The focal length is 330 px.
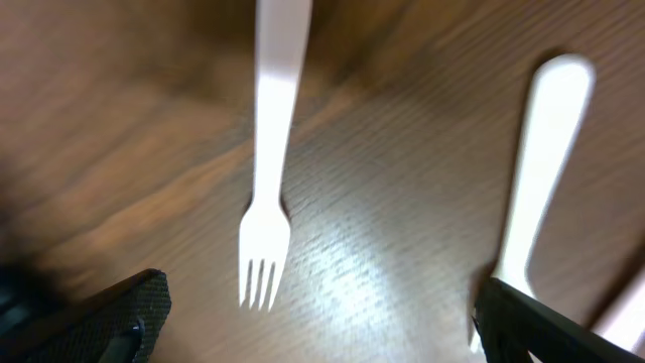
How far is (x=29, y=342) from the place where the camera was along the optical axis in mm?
60

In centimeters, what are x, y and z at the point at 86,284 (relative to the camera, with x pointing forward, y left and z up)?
(19.0, 13.7, -6.1)

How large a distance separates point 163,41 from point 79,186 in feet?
0.296

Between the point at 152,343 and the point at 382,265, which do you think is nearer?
the point at 152,343

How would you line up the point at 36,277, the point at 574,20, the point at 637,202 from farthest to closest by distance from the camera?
the point at 36,277, the point at 637,202, the point at 574,20

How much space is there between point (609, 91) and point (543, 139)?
3.3 centimetres

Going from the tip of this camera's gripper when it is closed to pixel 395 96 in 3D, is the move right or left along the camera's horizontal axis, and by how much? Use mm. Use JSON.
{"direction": "right", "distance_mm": 35}

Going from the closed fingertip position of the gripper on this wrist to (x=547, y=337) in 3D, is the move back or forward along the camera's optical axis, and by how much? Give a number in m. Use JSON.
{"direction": "back", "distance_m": 0.028}

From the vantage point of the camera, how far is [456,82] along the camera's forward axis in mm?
148

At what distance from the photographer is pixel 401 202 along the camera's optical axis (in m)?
0.165

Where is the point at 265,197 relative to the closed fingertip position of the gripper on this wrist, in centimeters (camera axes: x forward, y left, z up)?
(7.2, 2.7, 2.6)

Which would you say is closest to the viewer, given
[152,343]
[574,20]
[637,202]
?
[152,343]

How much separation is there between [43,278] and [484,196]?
0.816 feet

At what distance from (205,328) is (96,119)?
0.427 ft

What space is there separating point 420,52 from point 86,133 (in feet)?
0.550

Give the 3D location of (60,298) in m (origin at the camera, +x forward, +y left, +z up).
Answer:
(0.191, 0.152, -0.070)

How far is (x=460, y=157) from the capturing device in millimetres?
158

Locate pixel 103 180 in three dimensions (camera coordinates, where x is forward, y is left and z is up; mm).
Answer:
(171, 114, 0)

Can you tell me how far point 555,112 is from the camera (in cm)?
14.8

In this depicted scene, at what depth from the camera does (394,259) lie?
0.175 meters

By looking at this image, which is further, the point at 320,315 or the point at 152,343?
the point at 320,315

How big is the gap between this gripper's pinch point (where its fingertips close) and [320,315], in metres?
0.101

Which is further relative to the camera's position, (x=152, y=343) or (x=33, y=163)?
(x=33, y=163)

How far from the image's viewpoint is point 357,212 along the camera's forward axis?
0.552 feet

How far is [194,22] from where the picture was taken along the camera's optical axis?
0.147 m

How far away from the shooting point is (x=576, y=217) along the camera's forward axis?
0.163 m

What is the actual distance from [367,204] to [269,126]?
0.062m
